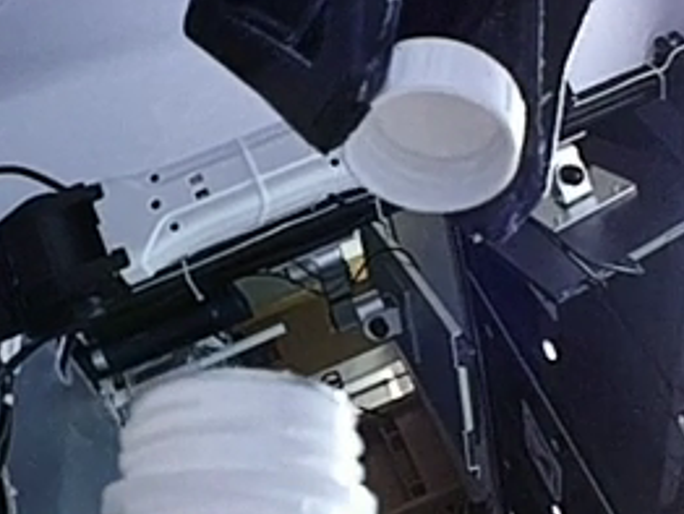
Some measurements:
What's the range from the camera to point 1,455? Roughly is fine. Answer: 0.59 m
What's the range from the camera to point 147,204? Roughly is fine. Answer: 0.54 m
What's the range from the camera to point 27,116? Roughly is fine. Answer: 0.73 m
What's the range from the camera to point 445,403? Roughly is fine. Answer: 0.97 m
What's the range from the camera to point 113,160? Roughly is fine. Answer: 0.79 m
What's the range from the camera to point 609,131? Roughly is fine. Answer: 0.96 m
